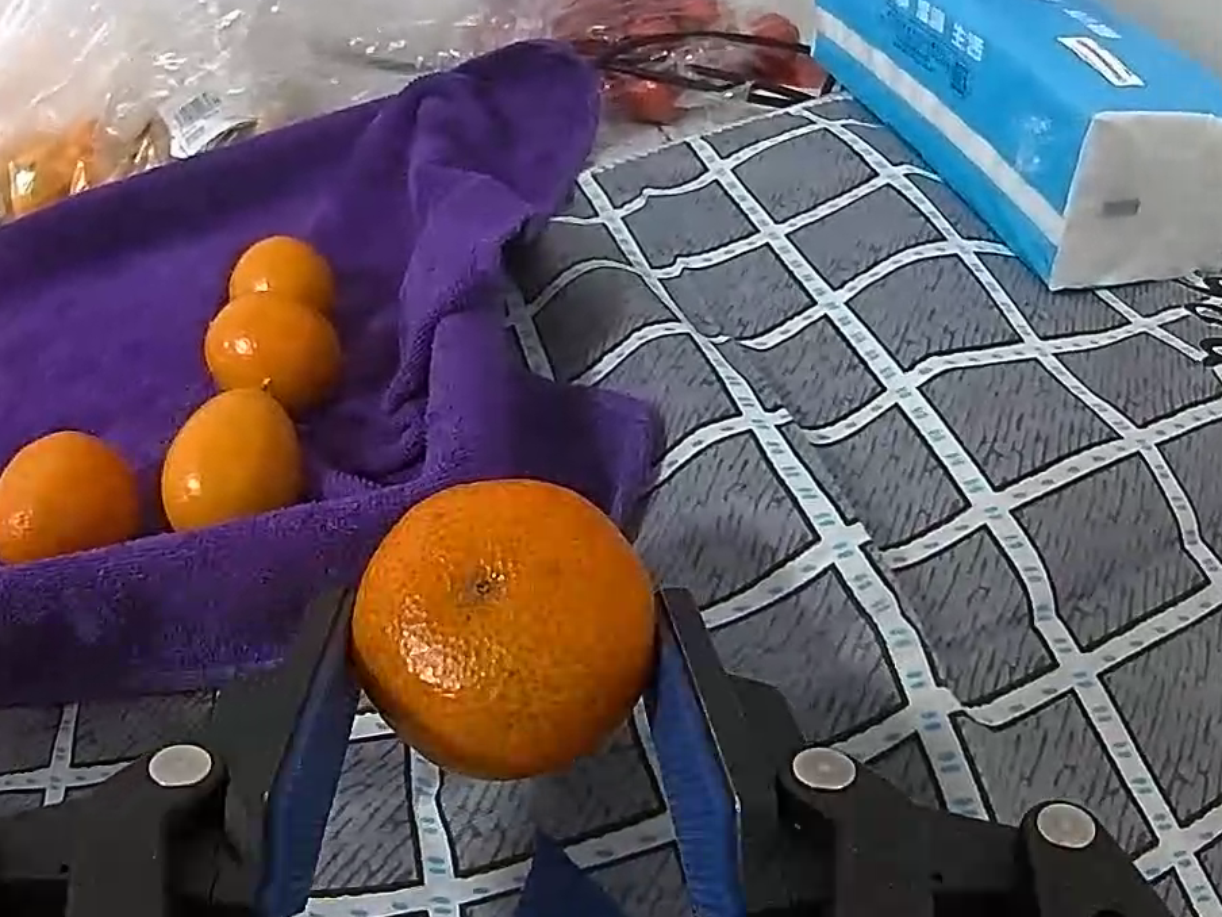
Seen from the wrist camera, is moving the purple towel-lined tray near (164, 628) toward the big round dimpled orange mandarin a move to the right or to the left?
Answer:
right
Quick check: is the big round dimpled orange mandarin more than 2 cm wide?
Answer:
yes
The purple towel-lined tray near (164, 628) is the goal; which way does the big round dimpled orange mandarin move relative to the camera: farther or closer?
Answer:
farther
